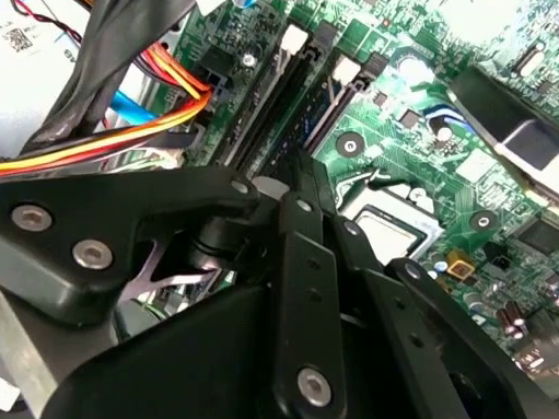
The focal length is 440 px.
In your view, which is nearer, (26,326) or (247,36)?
(26,326)

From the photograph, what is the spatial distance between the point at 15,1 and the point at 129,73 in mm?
59

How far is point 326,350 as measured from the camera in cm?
7.3

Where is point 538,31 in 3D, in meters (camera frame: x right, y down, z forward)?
(0.092, -0.063, 0.154)

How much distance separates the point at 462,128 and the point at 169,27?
0.129m

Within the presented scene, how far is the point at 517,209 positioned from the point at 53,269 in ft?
0.641

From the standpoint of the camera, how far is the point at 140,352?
2.54 inches

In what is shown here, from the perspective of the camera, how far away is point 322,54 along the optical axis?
146mm

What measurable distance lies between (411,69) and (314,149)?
0.158 ft

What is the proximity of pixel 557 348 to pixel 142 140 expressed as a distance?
0.220 meters

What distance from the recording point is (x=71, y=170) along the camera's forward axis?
0.157 meters

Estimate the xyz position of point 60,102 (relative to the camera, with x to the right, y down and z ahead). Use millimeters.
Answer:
(-62, -30, 119)

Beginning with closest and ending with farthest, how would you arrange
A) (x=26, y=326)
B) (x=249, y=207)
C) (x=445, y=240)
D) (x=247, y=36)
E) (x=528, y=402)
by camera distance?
(x=26, y=326) < (x=528, y=402) < (x=249, y=207) < (x=247, y=36) < (x=445, y=240)

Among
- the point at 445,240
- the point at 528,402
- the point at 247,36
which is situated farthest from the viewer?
the point at 445,240

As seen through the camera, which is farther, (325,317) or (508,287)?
(508,287)

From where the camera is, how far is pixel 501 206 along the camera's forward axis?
19.8 centimetres

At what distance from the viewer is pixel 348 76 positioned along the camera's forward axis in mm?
146

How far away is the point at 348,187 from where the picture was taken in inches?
7.65

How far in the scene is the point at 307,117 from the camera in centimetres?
16.4

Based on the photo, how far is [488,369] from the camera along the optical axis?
97 mm

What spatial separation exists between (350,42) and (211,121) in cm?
6.2

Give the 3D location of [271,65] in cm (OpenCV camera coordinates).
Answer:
(-0.3, -5.1, 15.2)

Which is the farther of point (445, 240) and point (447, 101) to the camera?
point (445, 240)
